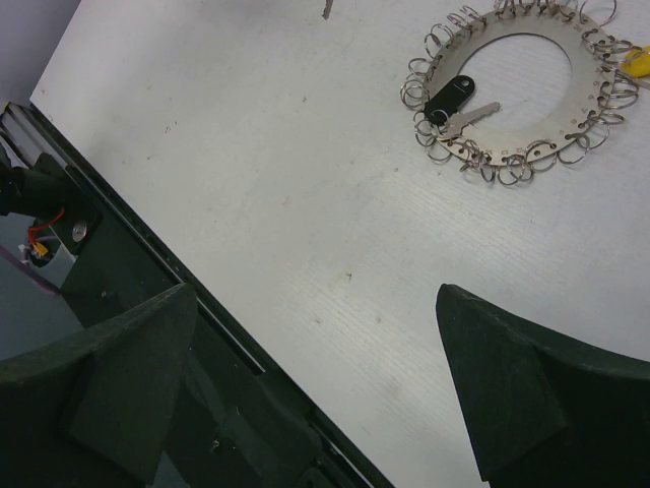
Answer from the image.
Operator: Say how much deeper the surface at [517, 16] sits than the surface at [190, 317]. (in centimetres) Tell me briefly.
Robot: 17.8 centimeters more distance.
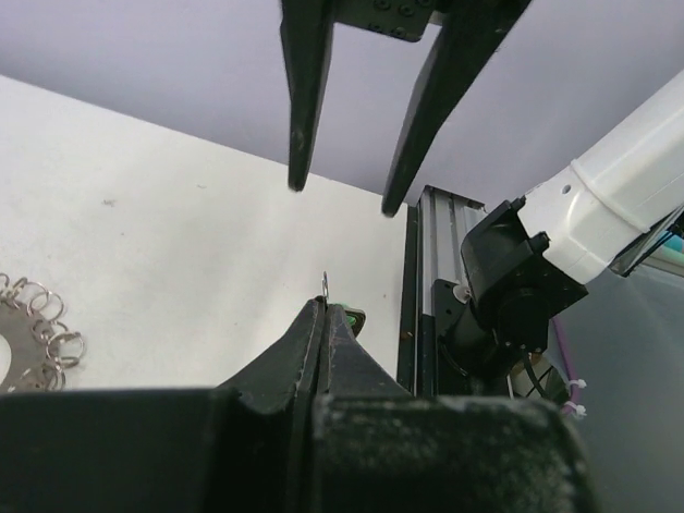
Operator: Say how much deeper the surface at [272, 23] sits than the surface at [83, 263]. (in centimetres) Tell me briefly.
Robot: 16.6 centimeters more distance.
